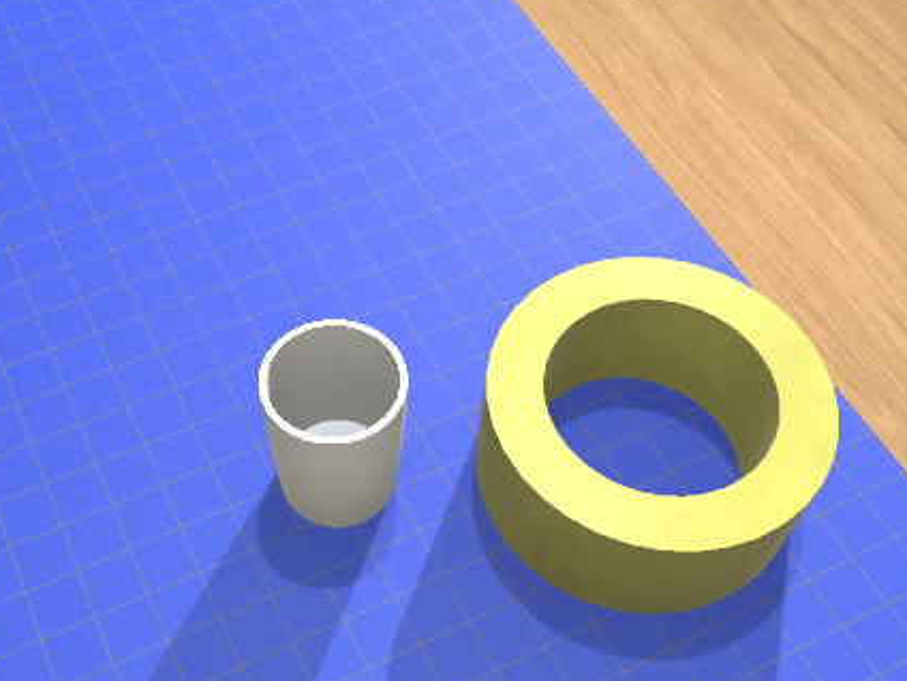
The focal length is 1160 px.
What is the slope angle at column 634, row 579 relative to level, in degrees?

about 90 degrees

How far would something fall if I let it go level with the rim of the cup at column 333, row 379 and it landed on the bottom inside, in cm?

about 5.4 cm

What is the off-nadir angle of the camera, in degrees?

about 36 degrees

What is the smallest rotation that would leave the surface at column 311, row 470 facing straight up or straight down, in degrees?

about 88 degrees

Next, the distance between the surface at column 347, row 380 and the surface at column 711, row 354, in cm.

about 12.8 cm

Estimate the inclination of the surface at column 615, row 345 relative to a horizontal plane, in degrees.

about 90 degrees

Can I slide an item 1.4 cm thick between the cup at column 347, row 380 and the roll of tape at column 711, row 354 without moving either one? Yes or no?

yes

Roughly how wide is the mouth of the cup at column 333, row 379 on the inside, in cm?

about 4.2 cm

